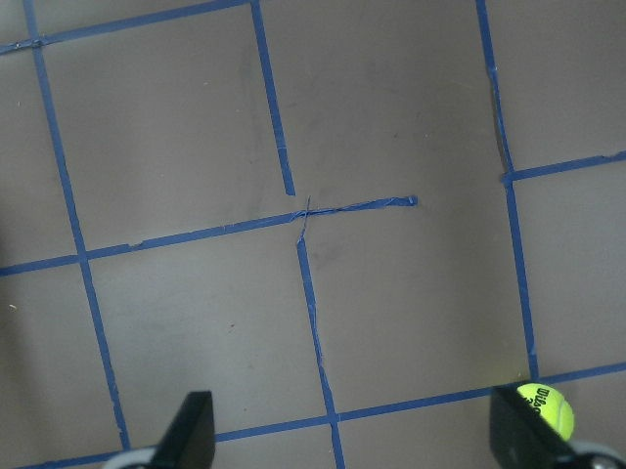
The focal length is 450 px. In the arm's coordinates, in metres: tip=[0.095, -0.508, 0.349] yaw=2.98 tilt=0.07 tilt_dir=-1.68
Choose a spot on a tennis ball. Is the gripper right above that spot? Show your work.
Tennis ball: pixel (546, 401)
Spot straight below the gripper: (330, 277)
Gap right in the image ≈ 0.224 m
Gap up in the image ≈ -0.131 m
Image right, in the arm's axes = (cos(yaw), sin(yaw)) = (cos(2.98), sin(2.98)) = (-0.987, 0.161)
Image up, in the arm's axes = (-sin(yaw), cos(yaw)) = (-0.161, -0.987)
Move = gap right × image right + gap up × image up = 0.224 × (-0.987, 0.161) + (-0.131) × (-0.161, -0.987) = (-0.200, 0.165) m
New position = tip + move = (0.095, -0.508) + (-0.200, 0.165) = (-0.105, -0.343) m
Distance to move = √((-0.200)² + 0.165²) = 0.259 m
Lined up (within 0.02 m)? 0.259 ≥ 0.02, so no
